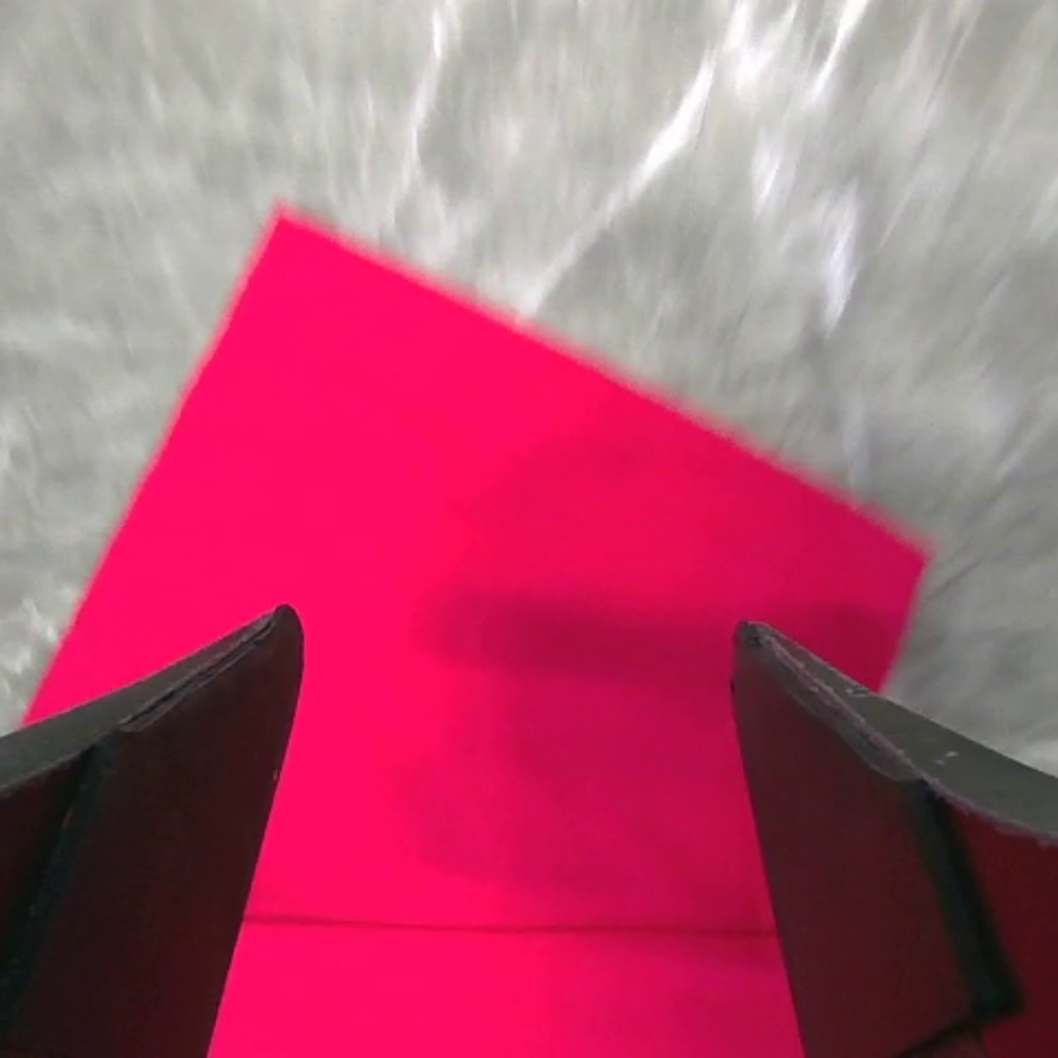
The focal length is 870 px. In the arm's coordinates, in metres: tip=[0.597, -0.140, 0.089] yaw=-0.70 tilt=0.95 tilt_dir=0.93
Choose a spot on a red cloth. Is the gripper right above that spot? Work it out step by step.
Red cloth: pixel (519, 556)
Spot straight below the gripper: (548, 623)
Offset right in the image ≈ -0.008 m
Offset up in the image ≈ 0.017 m
Image right, in the arm's axes = (cos(yaw), sin(yaw)) = (cos(-0.70), sin(-0.70)) = (0.765, -0.644)
Image up, in the arm's axes = (-sin(yaw), cos(yaw)) = (0.644, 0.765)
Move = offset right · image right + offset up · image up = -0.008 · (0.765, -0.644) + 0.017 · (0.644, 0.765) = (0.005, 0.018) m
New position = tip + move = (0.597, -0.140) + (0.005, 0.018) = (0.602, -0.122) m
Length of the move = √(0.005² + 0.018²) = 0.019 m
Lined up (within 0.02 m)? 0.019 < 0.02, so yes
